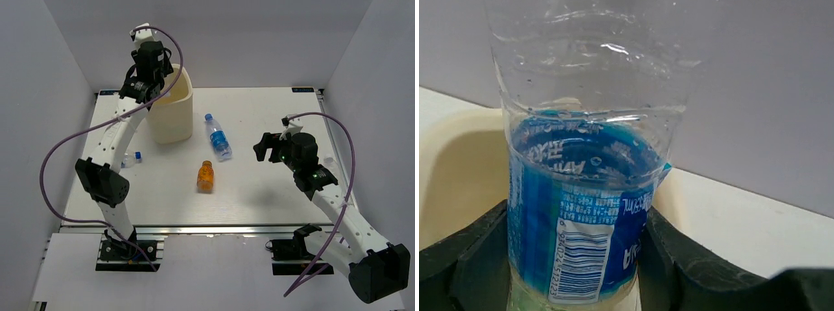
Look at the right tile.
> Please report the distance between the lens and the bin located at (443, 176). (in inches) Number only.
10.3
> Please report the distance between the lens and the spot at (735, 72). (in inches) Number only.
16.6
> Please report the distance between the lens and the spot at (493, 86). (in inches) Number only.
20.2
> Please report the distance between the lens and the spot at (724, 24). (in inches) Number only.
14.6
